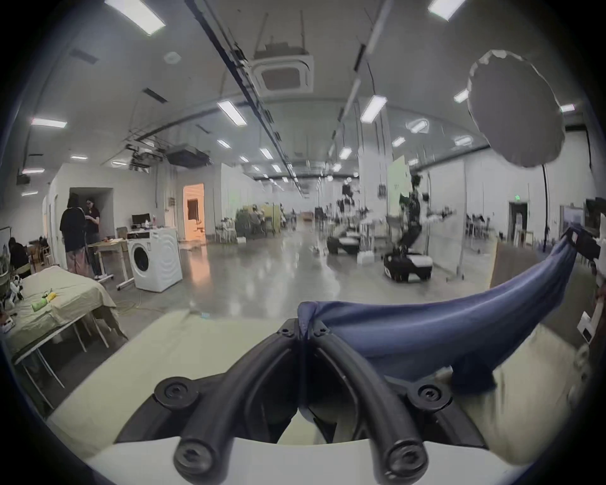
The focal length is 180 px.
What's the camera depth reading for the spot at [165, 239]?
1) 3.22m 2) 2.03m
=> 2)
which one is more distant the spot at [342, 155] or the spot at [431, 203]
1) the spot at [342, 155] 2) the spot at [431, 203]
=> 1)
Which sits further from the lens, the spot at [215, 240] or the spot at [230, 306]?
1) the spot at [230, 306] 2) the spot at [215, 240]
=> 2)
